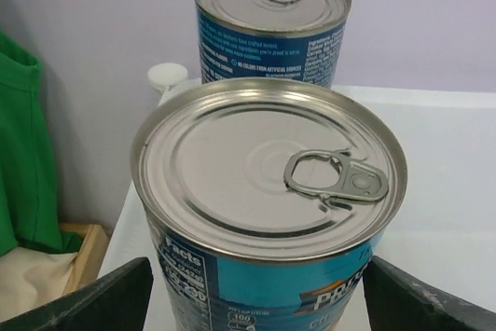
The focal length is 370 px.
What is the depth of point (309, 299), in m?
0.11
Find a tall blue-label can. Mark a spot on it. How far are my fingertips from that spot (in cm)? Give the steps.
Where the fingertips would meet: pixel (255, 264), depth ~ 14.9 cm
Tall blue-label can: pixel (270, 181), depth ~ 11.0 cm
Ahead = object depth - fingertip depth = 11.0 - 14.9 = -3.9 cm
Right of the fingertips ~ 0.5 cm
Down from the fingertips ~ -3.0 cm
Distance = sqrt(ahead**2 + right**2 + down**2) = sqrt((-3.9)**2 + 0.5**2 + (-3.0)**2) = 4.9 cm
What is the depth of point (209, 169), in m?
0.11
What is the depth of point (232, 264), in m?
0.09
